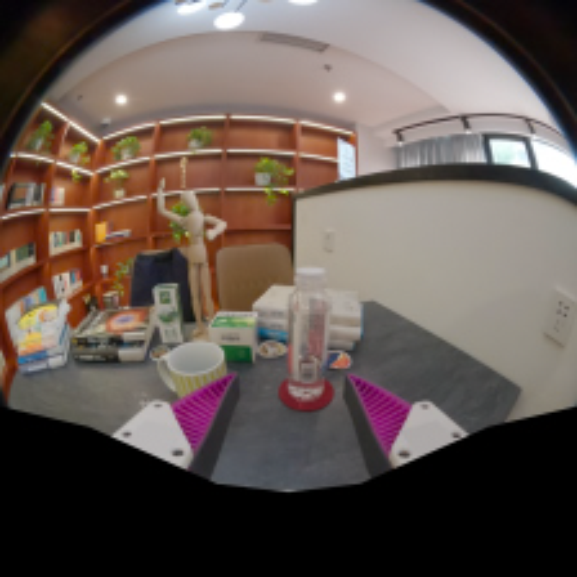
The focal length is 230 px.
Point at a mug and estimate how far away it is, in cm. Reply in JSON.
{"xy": [186, 367], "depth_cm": 27.6}
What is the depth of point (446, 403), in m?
0.252
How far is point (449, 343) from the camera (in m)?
0.420
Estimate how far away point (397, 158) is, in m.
2.363
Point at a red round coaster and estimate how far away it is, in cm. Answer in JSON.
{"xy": [328, 395], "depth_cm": 31.3}
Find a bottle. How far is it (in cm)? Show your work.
Position in the image: (310, 305)
Edge pixels: (289, 334), (328, 334)
Span in pixels = 328 - 289 = 39 px
Actual span ~ 4.9 cm
Depth = focal length * actual span / span in pixels = 230 * 4.9 / 39 = 28.9 cm
